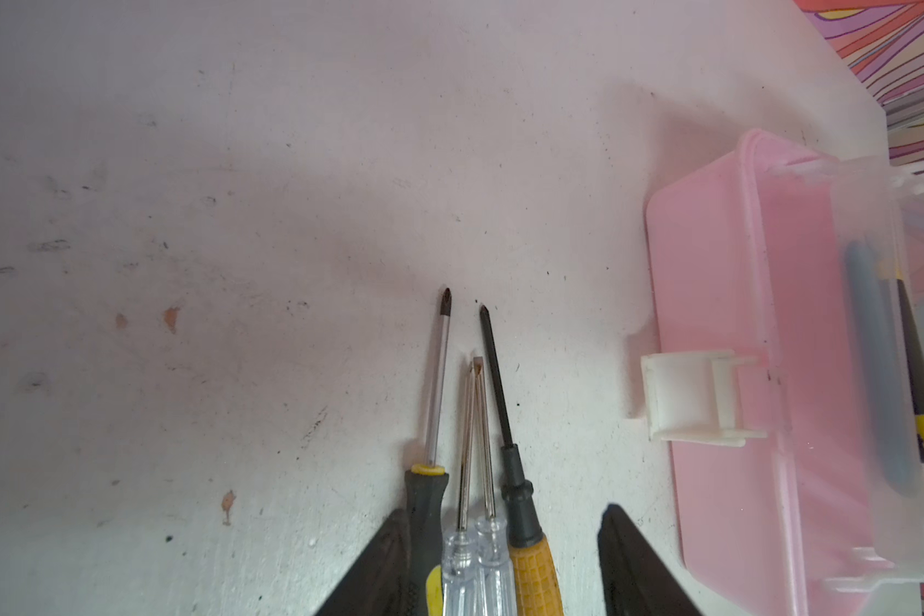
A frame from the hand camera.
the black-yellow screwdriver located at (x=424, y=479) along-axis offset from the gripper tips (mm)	46
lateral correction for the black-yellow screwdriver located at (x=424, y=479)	left
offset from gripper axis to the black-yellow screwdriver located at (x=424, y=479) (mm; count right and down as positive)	[-31, 33]
